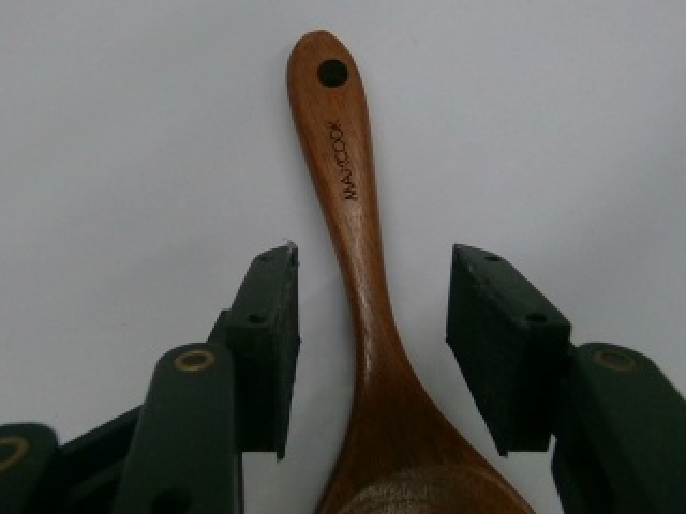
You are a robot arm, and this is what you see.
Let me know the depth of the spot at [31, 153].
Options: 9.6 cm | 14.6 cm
14.6 cm
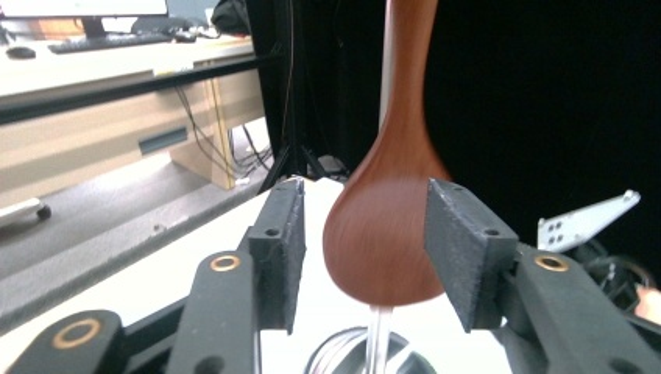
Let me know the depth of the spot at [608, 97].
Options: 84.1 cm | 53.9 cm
84.1 cm
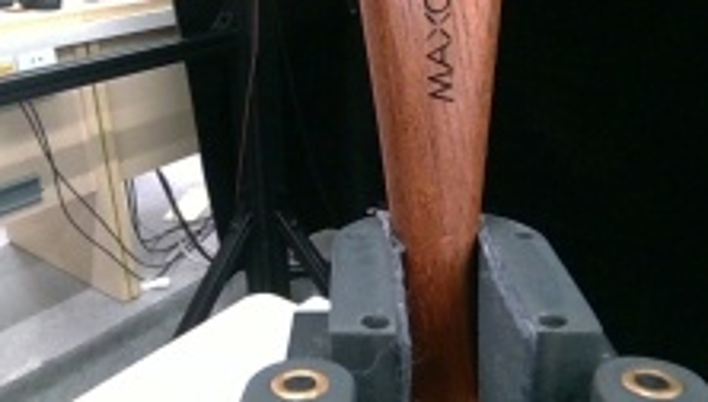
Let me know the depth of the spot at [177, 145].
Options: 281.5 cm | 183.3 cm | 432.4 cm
183.3 cm
